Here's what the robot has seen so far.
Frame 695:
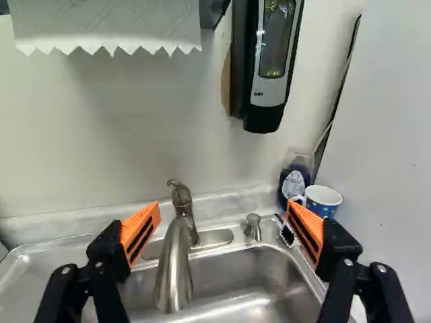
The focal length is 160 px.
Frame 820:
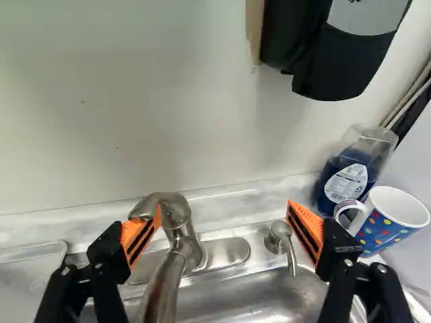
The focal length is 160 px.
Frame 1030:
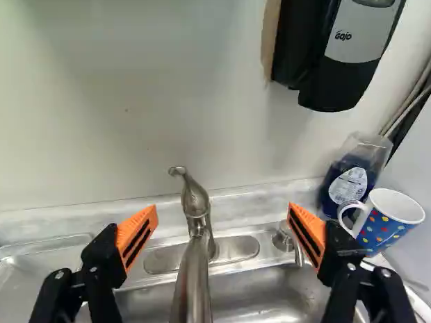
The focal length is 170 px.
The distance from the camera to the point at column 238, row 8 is twenty-three centimetres.
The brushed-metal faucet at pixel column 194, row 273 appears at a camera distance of sixteen centimetres.
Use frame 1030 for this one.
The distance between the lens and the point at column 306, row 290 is thirty-seven centimetres.
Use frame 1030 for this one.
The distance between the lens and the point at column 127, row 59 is twenty-five centimetres.
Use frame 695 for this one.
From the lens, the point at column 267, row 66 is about thirty-one centimetres away.
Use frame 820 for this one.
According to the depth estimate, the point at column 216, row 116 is twenty-seven centimetres from the camera.
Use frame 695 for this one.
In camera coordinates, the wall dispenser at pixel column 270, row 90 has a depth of thirty-three centimetres.
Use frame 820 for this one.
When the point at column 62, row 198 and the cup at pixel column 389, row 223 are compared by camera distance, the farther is the point at column 62, row 198.
